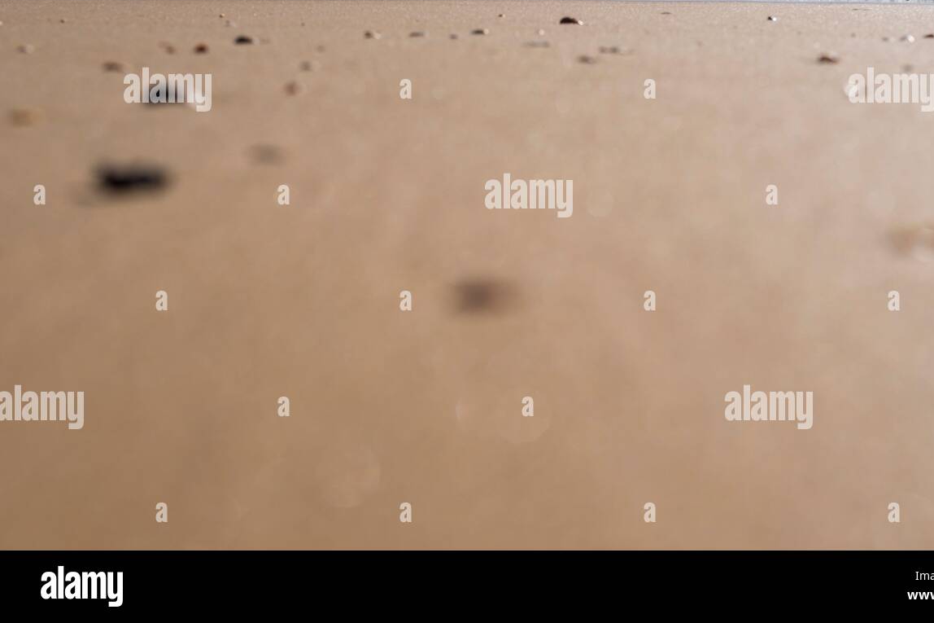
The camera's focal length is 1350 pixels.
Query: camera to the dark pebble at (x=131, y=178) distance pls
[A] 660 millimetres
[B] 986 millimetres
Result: A
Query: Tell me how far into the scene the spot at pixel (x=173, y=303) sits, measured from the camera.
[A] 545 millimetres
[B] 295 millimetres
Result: A
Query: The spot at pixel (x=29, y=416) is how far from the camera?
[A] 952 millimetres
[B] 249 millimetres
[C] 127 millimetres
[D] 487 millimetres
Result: D
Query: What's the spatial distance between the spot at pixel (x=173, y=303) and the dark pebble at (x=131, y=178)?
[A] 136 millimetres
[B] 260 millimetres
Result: A
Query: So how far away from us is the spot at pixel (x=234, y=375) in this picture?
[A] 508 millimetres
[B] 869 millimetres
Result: A
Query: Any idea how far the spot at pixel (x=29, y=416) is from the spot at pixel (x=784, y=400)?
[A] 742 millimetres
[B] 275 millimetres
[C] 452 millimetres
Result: B
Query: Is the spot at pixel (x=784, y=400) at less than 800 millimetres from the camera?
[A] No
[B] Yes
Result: B
